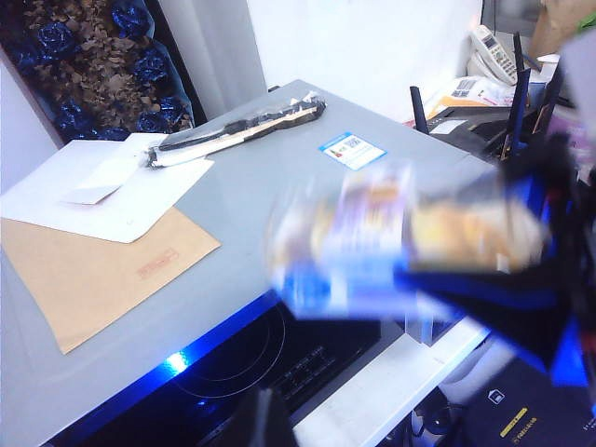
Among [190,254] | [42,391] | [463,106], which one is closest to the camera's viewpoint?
[42,391]

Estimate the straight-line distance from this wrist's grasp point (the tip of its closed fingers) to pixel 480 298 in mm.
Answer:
146

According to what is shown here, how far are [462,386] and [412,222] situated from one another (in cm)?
65.0

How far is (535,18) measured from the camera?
105.9 centimetres

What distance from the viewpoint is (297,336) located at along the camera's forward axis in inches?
21.43

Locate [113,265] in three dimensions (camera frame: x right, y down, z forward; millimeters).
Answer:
(-170, 37, 375)

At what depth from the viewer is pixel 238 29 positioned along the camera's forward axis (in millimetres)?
677

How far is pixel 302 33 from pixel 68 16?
1.119ft

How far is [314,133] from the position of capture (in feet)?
1.60

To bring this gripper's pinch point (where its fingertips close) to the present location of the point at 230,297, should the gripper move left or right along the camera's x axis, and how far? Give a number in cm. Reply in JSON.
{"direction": "left", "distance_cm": 5.0}

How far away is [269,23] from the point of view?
654 millimetres

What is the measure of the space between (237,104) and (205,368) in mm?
519

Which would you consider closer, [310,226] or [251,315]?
[310,226]

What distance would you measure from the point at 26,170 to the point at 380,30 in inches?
26.29

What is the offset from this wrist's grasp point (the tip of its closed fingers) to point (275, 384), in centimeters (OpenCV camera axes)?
(-2.7, 15.2, 40.9)

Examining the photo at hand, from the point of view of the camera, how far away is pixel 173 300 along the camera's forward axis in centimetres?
33.8

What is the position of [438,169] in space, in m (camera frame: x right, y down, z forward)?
(0.128, -0.054, 0.410)

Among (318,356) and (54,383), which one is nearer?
(54,383)

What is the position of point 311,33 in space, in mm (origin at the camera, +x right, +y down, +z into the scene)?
(9, -319, 711)

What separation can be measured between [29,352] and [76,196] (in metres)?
0.19

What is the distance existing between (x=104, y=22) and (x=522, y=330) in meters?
0.65

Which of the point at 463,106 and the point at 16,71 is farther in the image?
the point at 463,106

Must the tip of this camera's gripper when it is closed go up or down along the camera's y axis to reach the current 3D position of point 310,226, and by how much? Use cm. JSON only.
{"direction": "up", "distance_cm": 3.7}

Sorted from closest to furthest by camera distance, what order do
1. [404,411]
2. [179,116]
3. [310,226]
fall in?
[310,226] < [404,411] < [179,116]

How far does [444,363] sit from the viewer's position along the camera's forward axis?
54.4 cm

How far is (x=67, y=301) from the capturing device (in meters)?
0.35

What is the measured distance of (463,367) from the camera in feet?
2.43
